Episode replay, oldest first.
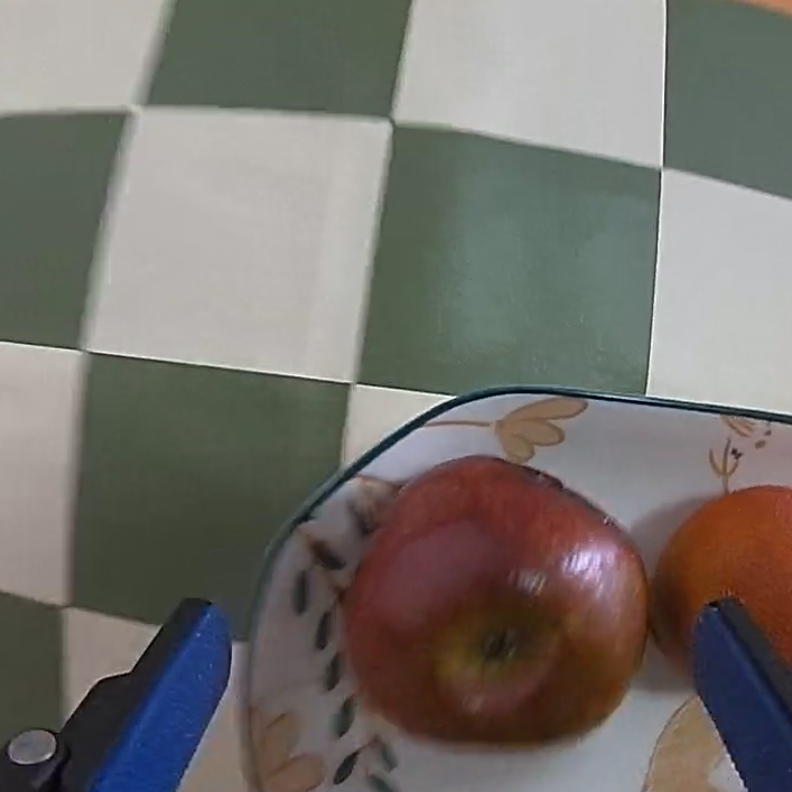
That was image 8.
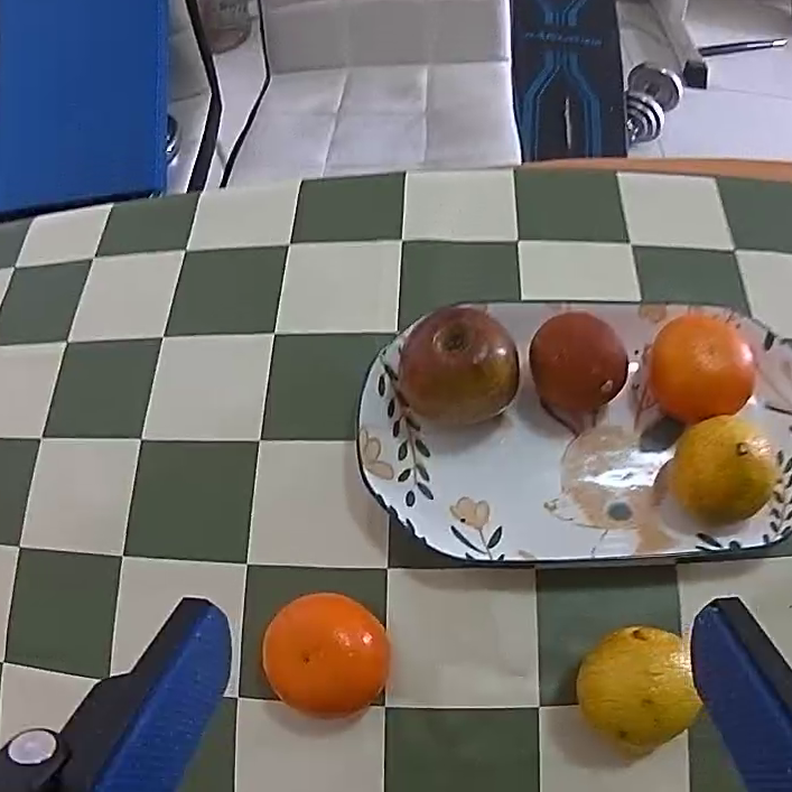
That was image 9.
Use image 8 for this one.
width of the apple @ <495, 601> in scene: 58 mm
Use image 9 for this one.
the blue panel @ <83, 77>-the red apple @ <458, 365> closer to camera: the red apple
